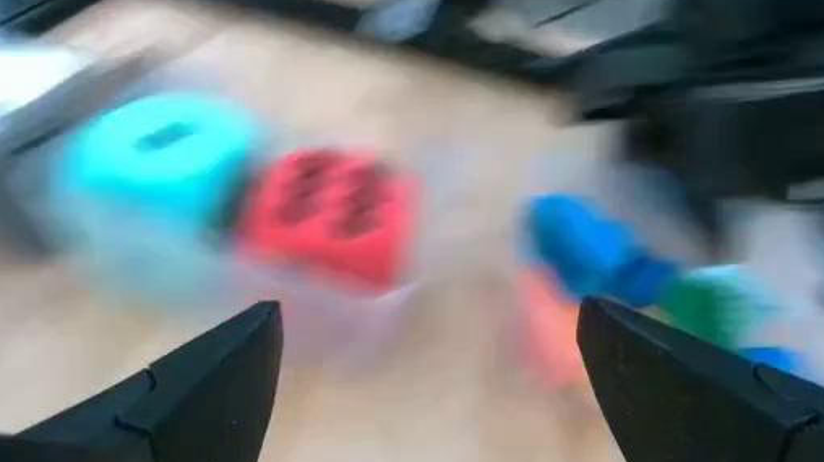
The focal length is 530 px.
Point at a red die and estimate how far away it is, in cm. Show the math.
Position in the image: (328, 218)
Edges: (255, 185), (412, 239)
Size in the image = sqrt((412 - 255)^2 + (239 - 185)^2) = 166 px
Actual size: about 8.3 cm
Depth = focal length * actual size / size in the image = 530 * 8.3 / 166 = 26.5 cm
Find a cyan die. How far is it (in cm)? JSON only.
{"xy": [156, 162], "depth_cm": 25.8}
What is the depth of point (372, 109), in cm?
49.0
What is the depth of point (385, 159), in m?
0.439
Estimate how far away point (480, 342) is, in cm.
32.0
